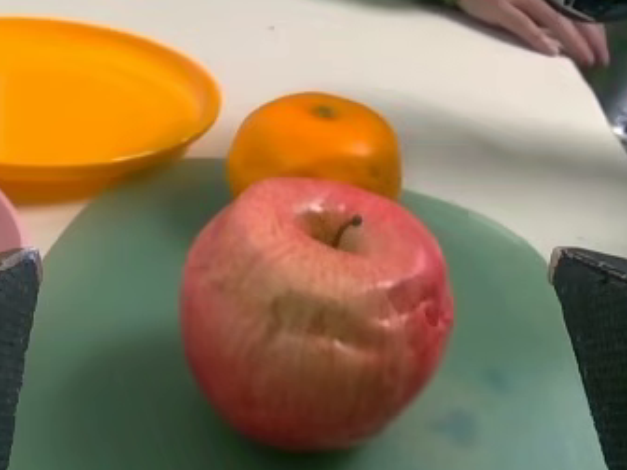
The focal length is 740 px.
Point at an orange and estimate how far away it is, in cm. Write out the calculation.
Position in the image: (310, 133)
Endpoints: (232, 143), (398, 145)
Apparent size = √((398 - 232)² + (145 - 143)²) = 166 px
Actual size ≈ 7.0 cm
Distance from the camera = focal length · actual size / apparent size = 740 · 7.0 / 166 = 31.2 cm
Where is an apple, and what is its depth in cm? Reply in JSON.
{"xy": [314, 290], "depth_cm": 18.7}
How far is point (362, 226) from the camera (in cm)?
21.1
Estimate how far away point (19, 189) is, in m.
0.332
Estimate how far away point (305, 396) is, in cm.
19.0
